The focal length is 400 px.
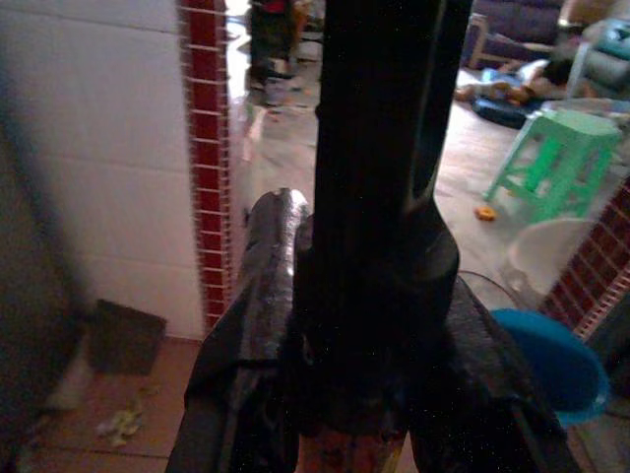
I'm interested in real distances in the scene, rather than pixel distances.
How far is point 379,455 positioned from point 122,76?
2.277ft

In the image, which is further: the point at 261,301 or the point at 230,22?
the point at 230,22

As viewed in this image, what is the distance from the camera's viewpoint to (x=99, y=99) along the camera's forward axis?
64.8 cm

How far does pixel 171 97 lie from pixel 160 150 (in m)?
0.10

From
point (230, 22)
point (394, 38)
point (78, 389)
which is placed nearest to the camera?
point (394, 38)

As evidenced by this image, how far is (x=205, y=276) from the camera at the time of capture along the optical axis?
0.86m

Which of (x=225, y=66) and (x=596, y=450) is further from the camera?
(x=596, y=450)

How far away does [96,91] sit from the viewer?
0.64 m

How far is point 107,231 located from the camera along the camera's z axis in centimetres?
81.5

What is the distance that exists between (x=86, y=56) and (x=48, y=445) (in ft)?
2.44

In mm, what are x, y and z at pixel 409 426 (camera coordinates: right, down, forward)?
(16, 33, 68)

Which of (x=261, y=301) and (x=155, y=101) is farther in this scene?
(x=155, y=101)

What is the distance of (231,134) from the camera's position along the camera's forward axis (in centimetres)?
69.4

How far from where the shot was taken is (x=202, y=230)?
786 mm

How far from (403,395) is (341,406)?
0.033ft

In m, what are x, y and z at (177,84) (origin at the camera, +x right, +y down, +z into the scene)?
(-0.213, -0.228, 0.607)

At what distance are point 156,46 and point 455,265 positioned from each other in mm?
644

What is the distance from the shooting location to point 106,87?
63.5 cm

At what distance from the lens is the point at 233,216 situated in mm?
805

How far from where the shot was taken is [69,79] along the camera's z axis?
0.64 m

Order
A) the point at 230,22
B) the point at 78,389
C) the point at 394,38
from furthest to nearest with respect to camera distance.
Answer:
the point at 78,389
the point at 230,22
the point at 394,38

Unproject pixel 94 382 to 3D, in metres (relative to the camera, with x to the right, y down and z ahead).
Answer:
(-0.503, 0.331, 0.897)

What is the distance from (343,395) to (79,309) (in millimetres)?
1052
